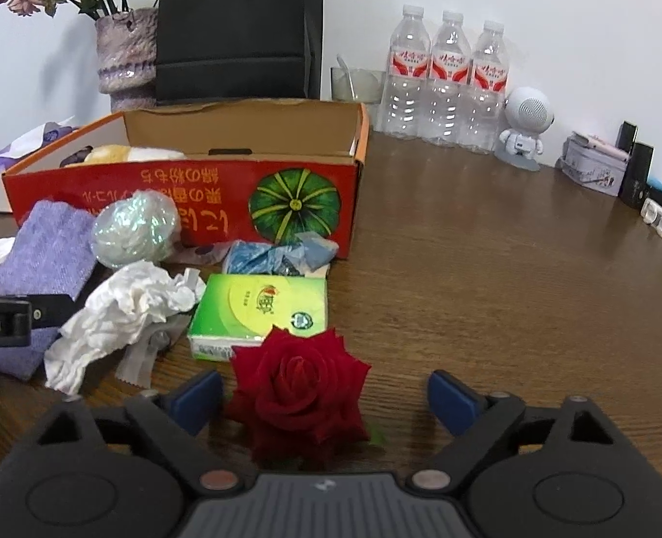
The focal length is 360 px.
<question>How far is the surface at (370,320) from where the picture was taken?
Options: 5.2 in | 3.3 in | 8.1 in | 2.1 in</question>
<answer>8.1 in</answer>
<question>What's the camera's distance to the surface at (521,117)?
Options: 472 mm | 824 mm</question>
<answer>472 mm</answer>
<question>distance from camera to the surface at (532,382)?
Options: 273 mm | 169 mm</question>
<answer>169 mm</answer>
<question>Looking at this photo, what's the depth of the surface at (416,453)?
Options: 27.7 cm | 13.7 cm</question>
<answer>13.7 cm</answer>
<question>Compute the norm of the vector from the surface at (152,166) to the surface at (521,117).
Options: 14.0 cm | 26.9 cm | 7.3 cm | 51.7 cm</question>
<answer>51.7 cm</answer>
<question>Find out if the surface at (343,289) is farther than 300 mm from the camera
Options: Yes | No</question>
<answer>No</answer>
